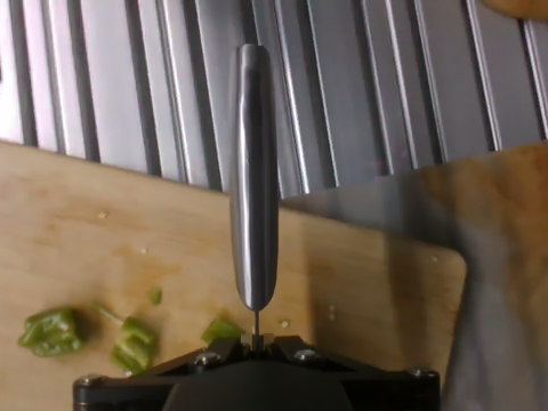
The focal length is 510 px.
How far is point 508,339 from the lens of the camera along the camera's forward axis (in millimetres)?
357

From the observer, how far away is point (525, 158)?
36.9 centimetres

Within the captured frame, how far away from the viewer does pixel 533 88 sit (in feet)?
1.232

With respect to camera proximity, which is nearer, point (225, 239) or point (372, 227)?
point (225, 239)

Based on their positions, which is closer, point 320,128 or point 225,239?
point 225,239

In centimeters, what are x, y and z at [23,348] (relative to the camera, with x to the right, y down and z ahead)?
(-15.7, 9.0, 32.4)

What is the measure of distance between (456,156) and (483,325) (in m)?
0.118

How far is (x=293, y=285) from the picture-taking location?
1.100ft

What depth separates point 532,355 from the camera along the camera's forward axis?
0.357 m

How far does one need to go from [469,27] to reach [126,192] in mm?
270

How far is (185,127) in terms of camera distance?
0.359 meters

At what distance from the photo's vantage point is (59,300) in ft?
1.073

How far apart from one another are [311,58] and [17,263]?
9.44 inches

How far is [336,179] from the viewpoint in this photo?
0.362 m

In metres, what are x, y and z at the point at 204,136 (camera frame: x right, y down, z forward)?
(-0.048, -0.048, 0.359)

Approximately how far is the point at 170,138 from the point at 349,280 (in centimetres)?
15.6

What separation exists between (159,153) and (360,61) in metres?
0.157

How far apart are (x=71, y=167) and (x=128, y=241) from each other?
0.061 meters

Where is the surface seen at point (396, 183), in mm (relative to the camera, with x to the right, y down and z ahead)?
(86, -16, 363)

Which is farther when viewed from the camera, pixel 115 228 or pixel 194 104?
pixel 194 104

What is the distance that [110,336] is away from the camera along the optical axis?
32.7cm
